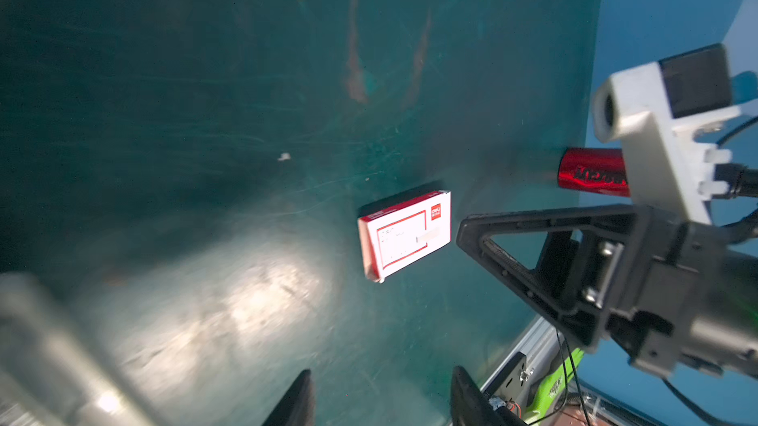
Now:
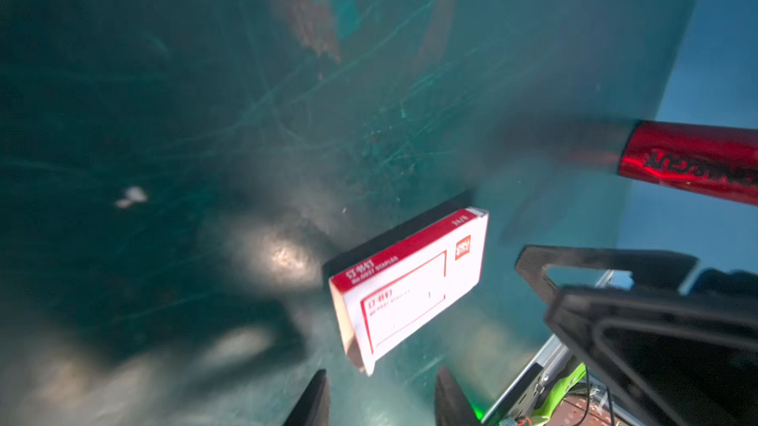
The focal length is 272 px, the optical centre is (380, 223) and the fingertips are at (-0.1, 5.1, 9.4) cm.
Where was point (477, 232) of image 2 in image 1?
[444, 203]
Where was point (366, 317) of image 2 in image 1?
[379, 241]
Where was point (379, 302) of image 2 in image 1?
[386, 234]
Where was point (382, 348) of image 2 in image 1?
[388, 269]
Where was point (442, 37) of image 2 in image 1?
[415, 94]
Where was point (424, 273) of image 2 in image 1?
[413, 223]
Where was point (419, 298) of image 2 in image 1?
[410, 240]
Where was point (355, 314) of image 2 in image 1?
[373, 237]
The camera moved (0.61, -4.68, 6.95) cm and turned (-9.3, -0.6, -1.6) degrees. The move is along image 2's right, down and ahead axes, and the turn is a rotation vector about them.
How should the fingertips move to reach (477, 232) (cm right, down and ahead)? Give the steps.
Match in image 1: (444, 203)
Lens distortion: small
Corrected for the turn = (444, 203) rotated by (9.3, 0.6, 1.6) degrees = (450, 159)
Shift in y = 159 − 232 = -73 px
Pixels from centre = 159 − 223 = -64 px
Depth = (focal length × move down − pixels from centre × move ahead) / shift = (272 × (-4.68) − (-64) × 6.95) / (-73) = (-1272.96 − (-444.8)) / (-73) = -828.16 / (-73) = 11.3 cm
Right of the camera = (x − centre x) × depth / focal length = (477 − 380) × 11.3 / 272 = 4.0 cm
Down from the camera = (y − centre y) × depth / focal length = (232 − 223) × 11.3 / 272 = 0.4 cm
From the fingertips = (right, down, depth) − fingertips = (4.0, 0.4, 11.3) − (-0.1, 5.1, 9.4) = (4.1, -4.7, 1.9) cm
Between the fingers? no
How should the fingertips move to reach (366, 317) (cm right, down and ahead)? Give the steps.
Match in image 1: (379, 241)
Lens distortion: small
Corrected for the turn = (379, 241) rotated by (9.3, 0.6, 1.6) degrees = (382, 197)
Shift in y = 197 − 317 = -120 px
Pixels from centre = 197 − 223 = -26 px
Depth = (focal length × move down − pixels from centre × move ahead) / shift = (272 × (-4.68) − (-26) × 6.95) / (-120) = (-1272.96 − (-180.7)) / (-120) = -1092.26 / (-120) = 9.1 cm
Right of the camera ≈ -0.5 cm
Down from the camera ≈ 2.9 cm
From the fingertips = (right, down, depth) − fingertips = (-0.5, 2.9, 9.1) − (-0.1, 5.1, 9.4) = (-0.4, -2.2, -0.3) cm
Between the fingers? no
